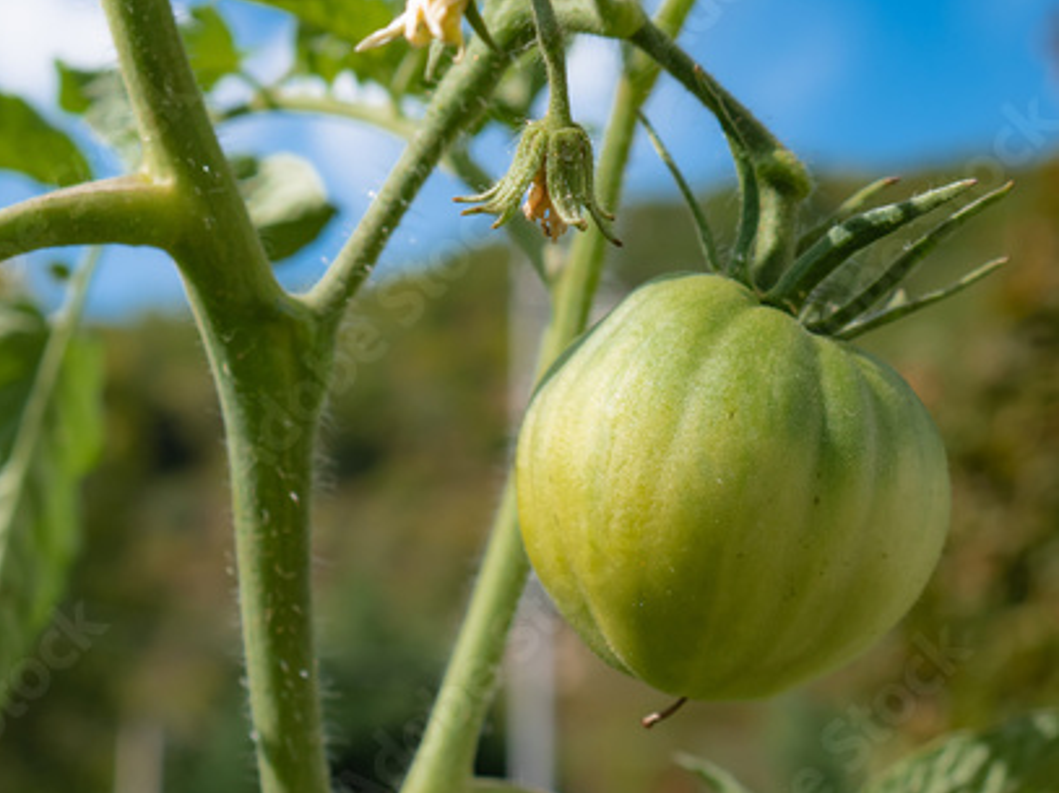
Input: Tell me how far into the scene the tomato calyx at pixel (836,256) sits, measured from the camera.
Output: Approximately 13.1 in.
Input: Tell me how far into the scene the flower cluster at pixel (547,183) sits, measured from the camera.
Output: Approximately 12.0 in.
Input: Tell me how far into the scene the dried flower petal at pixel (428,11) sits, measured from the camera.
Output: Approximately 11.8 in.
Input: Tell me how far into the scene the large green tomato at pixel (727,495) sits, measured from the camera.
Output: Approximately 12.1 in.
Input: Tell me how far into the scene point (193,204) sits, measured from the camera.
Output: Approximately 13.3 in.
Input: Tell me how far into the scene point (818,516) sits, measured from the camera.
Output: Approximately 12.3 in.
